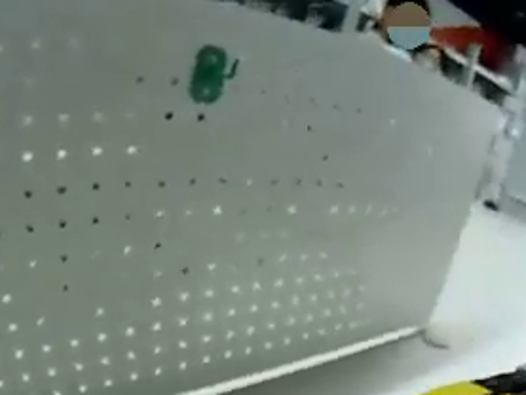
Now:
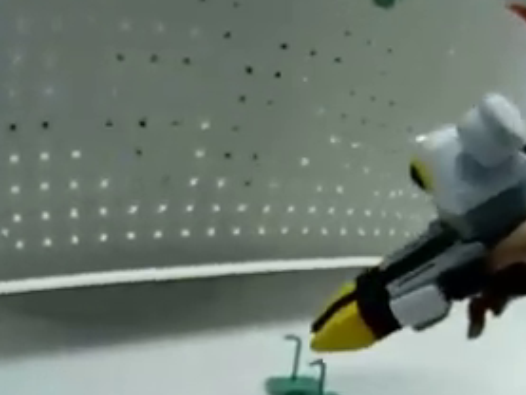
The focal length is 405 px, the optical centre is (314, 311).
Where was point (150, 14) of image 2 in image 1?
[18, 185]
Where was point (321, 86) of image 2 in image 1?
[213, 215]
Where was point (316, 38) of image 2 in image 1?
[196, 167]
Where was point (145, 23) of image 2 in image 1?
[16, 196]
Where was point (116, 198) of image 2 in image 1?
[36, 365]
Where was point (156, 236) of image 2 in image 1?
[84, 390]
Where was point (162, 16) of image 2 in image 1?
[30, 184]
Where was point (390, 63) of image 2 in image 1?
[285, 170]
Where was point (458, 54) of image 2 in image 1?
[362, 136]
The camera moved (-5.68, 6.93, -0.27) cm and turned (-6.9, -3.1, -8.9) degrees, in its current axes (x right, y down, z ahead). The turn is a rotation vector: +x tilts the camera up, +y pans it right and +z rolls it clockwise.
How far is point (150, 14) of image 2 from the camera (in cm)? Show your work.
Same point in image 1: (18, 185)
Lens distortion: too large to triangulate
Depth: about 21.1 cm
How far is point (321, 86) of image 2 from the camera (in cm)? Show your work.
Same point in image 1: (213, 215)
Lens distortion: too large to triangulate
Depth: about 31.7 cm
